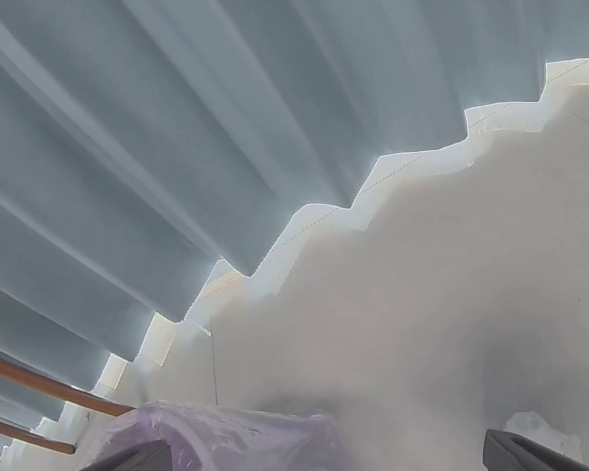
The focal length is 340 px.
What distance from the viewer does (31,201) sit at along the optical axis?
1.553 ft

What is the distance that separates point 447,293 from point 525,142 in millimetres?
323

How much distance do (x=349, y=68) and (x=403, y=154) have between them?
0.200 meters

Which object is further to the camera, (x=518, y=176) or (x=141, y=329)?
(x=141, y=329)

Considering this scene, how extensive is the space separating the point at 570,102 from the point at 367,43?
15.74 inches

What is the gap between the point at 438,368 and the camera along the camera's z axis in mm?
369

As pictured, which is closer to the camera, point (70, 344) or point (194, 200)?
point (194, 200)

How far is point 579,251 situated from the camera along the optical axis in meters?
0.347

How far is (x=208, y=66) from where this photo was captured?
48.7 centimetres

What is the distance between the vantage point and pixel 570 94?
0.512m

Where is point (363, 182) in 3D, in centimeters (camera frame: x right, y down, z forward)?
(12.7, -9.9, 62.1)

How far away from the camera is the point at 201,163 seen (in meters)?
0.545

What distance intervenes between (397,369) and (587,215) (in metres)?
0.340

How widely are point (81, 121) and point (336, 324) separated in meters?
0.463

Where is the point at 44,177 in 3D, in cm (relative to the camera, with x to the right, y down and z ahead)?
(-40.3, -10.3, 48.7)

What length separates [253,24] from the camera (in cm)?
42.5

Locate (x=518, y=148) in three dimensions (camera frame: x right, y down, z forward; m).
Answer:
(0.379, -0.161, 0.507)

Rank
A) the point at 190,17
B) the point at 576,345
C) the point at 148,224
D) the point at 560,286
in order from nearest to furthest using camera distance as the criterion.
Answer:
1. the point at 576,345
2. the point at 560,286
3. the point at 190,17
4. the point at 148,224

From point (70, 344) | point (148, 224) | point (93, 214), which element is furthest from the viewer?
point (70, 344)

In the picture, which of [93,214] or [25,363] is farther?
[25,363]

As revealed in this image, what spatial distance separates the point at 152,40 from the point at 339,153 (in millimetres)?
340

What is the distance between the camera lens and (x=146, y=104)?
47.2cm

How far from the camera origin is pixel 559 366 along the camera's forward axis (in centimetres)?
28.6
